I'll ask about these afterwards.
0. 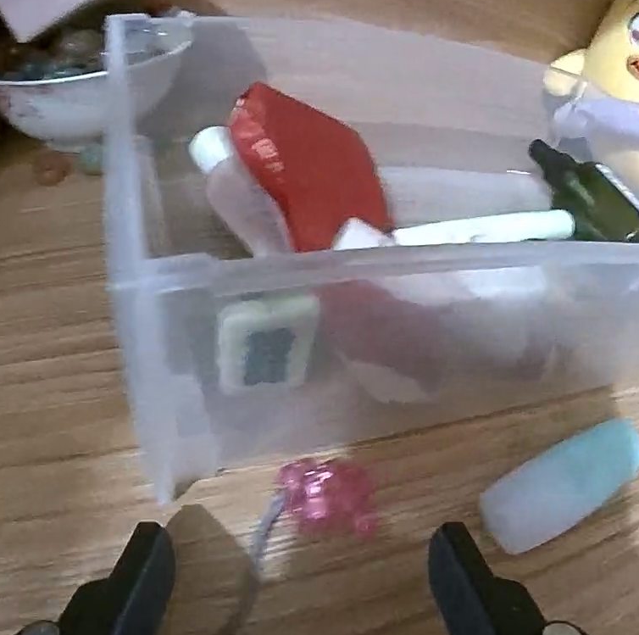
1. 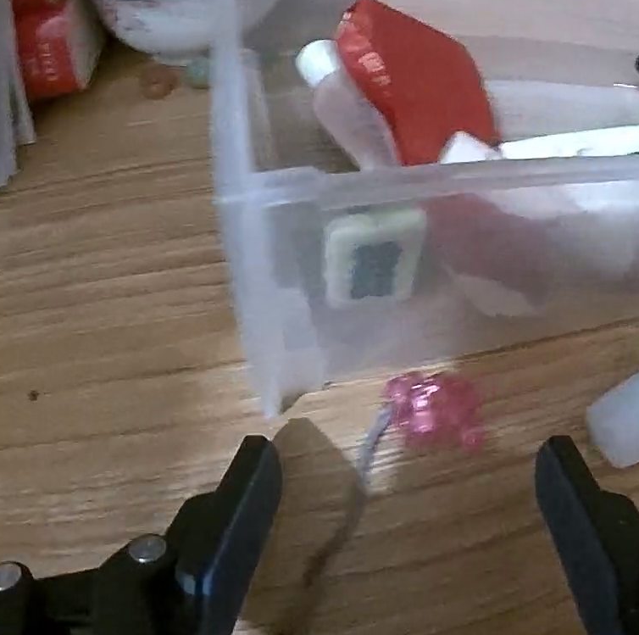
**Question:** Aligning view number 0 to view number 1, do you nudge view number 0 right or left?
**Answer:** right

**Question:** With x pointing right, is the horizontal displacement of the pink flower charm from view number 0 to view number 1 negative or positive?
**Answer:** positive

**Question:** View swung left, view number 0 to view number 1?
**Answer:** yes

